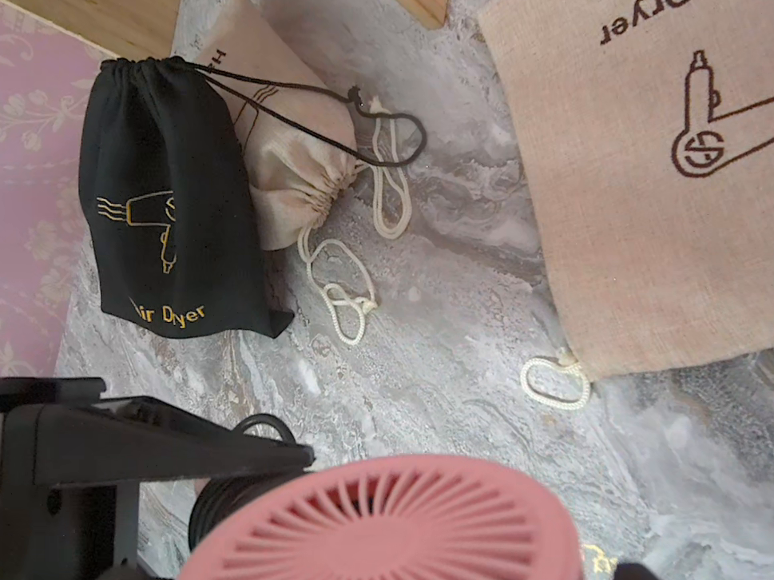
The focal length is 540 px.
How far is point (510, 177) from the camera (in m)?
0.346
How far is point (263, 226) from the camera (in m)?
0.421
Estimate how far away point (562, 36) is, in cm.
33.4
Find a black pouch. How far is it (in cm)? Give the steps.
Position in the image: (166, 201)
Edges: (87, 219), (247, 187)
Size in the image = sqrt((247 - 87)^2 + (219 - 187)^2) = 163 px
Actual size: about 13.0 cm
Depth = focal length * actual size / size in the image = 540 * 13.0 / 163 = 43.1 cm
